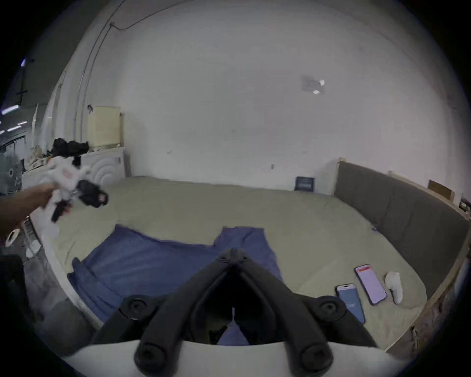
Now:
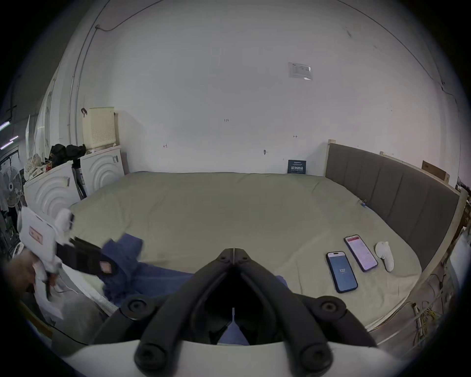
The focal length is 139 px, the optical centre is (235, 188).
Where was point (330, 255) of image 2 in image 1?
[339, 288]
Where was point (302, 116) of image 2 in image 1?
[313, 131]
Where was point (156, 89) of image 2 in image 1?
[165, 93]
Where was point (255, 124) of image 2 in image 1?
[264, 137]
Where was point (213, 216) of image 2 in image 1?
[214, 236]
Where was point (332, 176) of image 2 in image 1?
[341, 195]
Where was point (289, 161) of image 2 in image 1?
[297, 178]
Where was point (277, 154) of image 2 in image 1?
[284, 170]
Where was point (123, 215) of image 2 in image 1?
[117, 223]
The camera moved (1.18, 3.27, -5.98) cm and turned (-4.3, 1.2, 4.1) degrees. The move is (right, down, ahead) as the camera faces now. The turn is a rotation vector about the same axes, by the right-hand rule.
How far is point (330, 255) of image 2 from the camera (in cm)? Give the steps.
Match in image 1: (339, 288)
Lens distortion: too large to triangulate
Depth ≈ 34.6 cm
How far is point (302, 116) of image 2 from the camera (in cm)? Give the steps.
Match in image 1: (313, 131)
Lens distortion: too large to triangulate
Depth ≈ 103.5 cm
